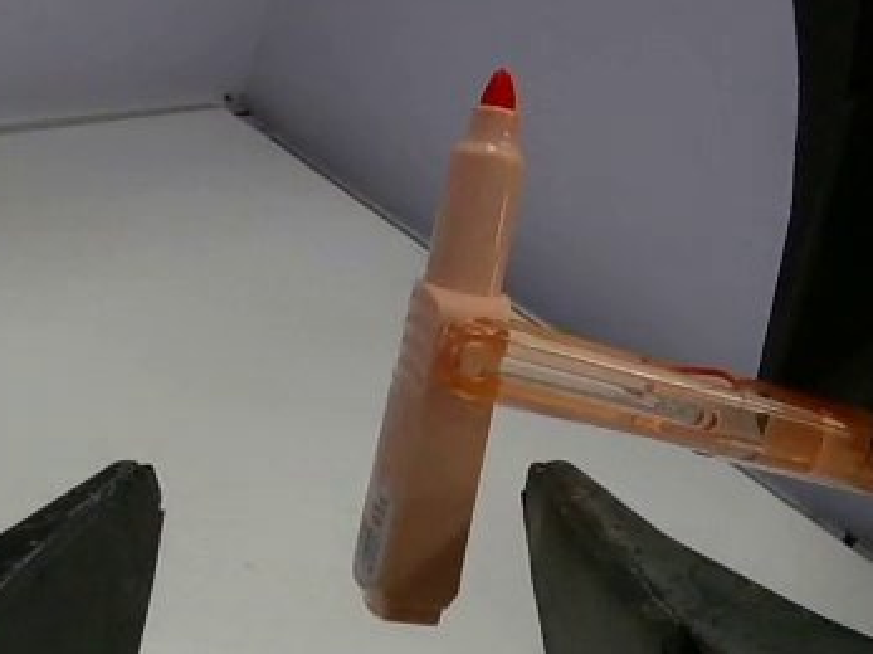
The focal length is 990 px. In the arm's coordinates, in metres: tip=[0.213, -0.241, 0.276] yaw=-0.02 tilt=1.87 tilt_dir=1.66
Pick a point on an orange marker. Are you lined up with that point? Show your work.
Orange marker: at (446, 408)
Going straight down, the gripper lands at: (338, 478)
Offset right in the picture ≈ 0.008 m
Offset up in the picture ≈ -0.008 m (measured in the arm's xy plane; from this camera angle, the point appears above the landing spot)
Picture right, in the arm's axes = (cos(yaw), sin(yaw)) = (cos(-0.02), sin(-0.02)) = (1.000, -0.020)
Picture up, in the arm's axes = (-sin(yaw), cos(yaw)) = (0.020, 1.000)
Move = offset right * picture right + offset up * picture up = 0.008 * (1.000, -0.020) + (-0.008) * (0.020, 1.000) = (0.008, -0.008) m
Goal = tip + move = (0.213, -0.241) + (0.008, -0.008) = (0.221, -0.249) m
Length of the move = sqrt(0.008^2 + (-0.008)^2) = 0.011 m
Lined up (within 0.02 m)? 0.011 < 0.02, so yes
